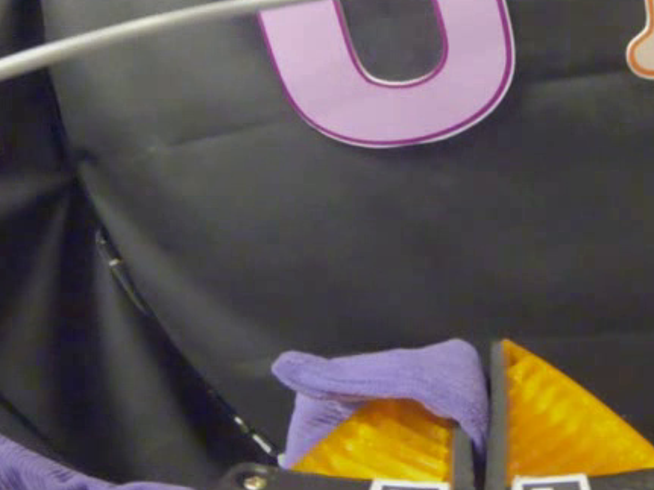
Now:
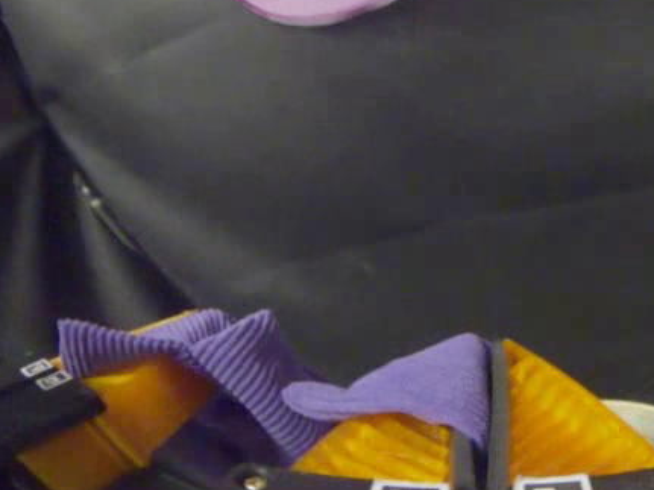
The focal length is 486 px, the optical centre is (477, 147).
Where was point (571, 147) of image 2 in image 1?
[591, 289]
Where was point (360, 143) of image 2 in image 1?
[391, 263]
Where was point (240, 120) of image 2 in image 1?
[276, 223]
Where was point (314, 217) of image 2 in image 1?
[333, 322]
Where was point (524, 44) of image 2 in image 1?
[564, 194]
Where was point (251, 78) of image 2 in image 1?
[294, 186]
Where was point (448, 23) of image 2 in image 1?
[496, 166]
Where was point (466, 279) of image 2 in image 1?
hidden
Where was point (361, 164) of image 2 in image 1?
[388, 282]
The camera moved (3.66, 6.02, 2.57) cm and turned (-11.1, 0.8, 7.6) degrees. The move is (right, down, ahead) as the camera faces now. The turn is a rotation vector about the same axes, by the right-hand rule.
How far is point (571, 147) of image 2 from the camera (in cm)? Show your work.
In image 1: (591, 289)
Lens distortion: too large to triangulate
Estimated depth ~ 51.7 cm
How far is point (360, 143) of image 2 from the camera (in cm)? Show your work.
In image 1: (391, 263)
Lens distortion: too large to triangulate
Estimated depth ~ 51.3 cm
